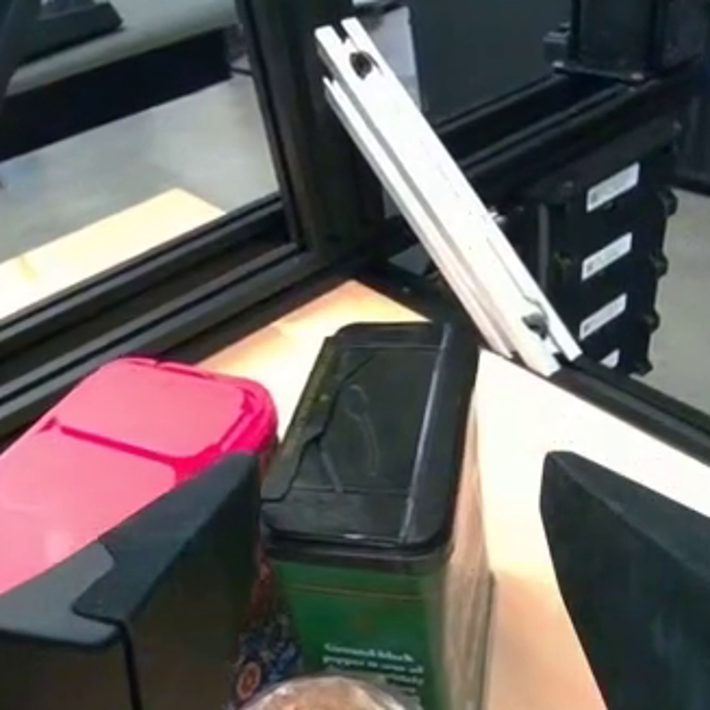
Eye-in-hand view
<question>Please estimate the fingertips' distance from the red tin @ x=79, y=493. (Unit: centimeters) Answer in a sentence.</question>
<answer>I estimate 5.9 cm.</answer>
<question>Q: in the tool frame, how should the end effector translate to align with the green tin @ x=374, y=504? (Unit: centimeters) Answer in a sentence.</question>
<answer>Jog 0.4 cm to the left and 0.1 cm down.</answer>
